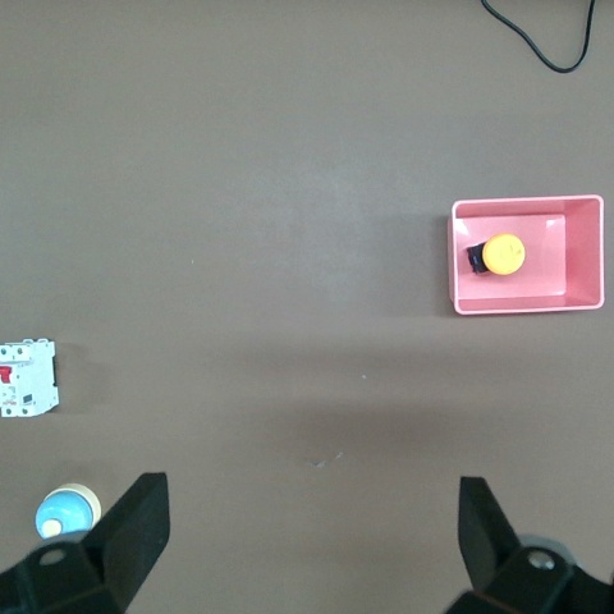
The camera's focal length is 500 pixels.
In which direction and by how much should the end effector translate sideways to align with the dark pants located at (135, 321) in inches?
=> I can't see the dark pants here.
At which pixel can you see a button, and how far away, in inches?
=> (503, 253), 18.1 inches
